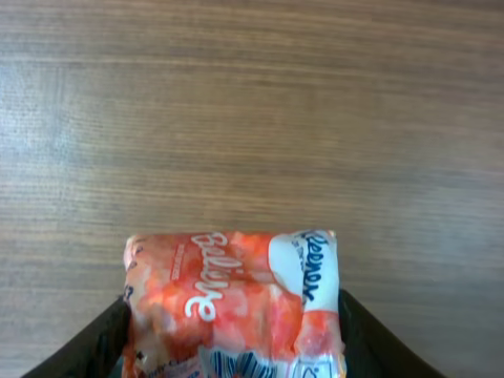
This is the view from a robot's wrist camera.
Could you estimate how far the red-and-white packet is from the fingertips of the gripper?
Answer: 2.0 cm
